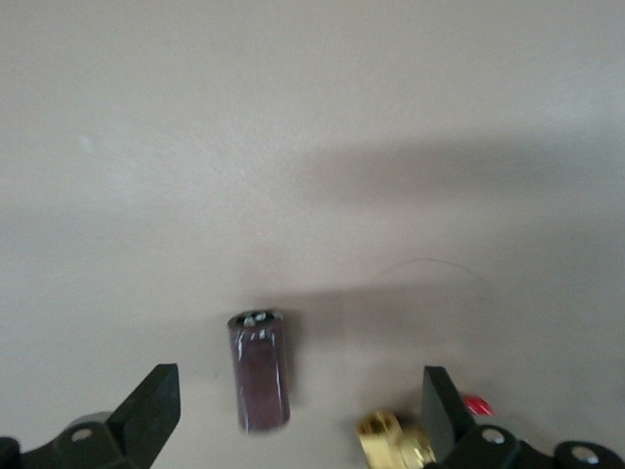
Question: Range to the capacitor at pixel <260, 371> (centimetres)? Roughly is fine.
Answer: Looks like 22 centimetres.

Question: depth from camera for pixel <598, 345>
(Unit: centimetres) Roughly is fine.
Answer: Its depth is about 22 centimetres.

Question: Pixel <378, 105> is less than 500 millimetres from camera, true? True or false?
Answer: true

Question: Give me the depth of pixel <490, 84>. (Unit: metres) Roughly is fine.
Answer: Close to 0.21 metres.

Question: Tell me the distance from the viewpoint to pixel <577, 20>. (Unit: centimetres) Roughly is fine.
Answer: 20 centimetres, roughly.

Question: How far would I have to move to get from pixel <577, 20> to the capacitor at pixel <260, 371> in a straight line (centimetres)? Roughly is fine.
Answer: That's roughly 24 centimetres.

